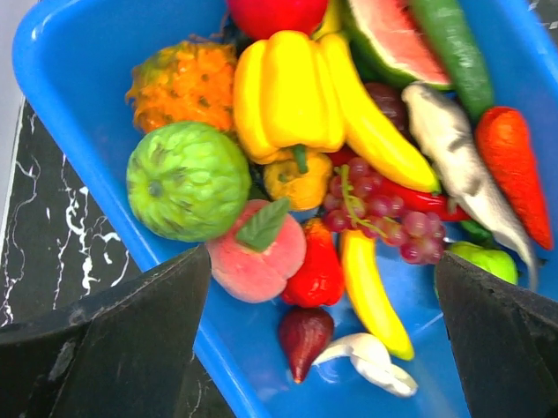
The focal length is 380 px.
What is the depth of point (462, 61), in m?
0.285
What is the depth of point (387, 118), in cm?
31.1
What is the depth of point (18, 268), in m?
0.353
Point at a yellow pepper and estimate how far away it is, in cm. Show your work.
Location: (287, 109)
Edges: (263, 39), (304, 173)
Apparent span = sqrt((304 - 263)^2 + (173 - 39)^2) = 140 px
True span ≈ 9.2 cm
Depth = focal length * true span / apparent span = 380 * 9.2 / 140 = 25.0 cm
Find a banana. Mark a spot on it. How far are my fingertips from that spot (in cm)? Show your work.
Where the fingertips would meet: pixel (321, 258), depth ≈ 14.9 cm
Banana: pixel (365, 290), depth ≈ 33.0 cm
Forward = object depth - fingertip depth = 33.0 - 14.9 = 18.1 cm
Right of the fingertips ≈ 3.6 cm
Down from the fingertips ≈ 5.1 cm
Distance = sqrt(forward^2 + right^2 + down^2) = sqrt(18.1^2 + 3.6^2 + 5.1^2) = 19.1 cm
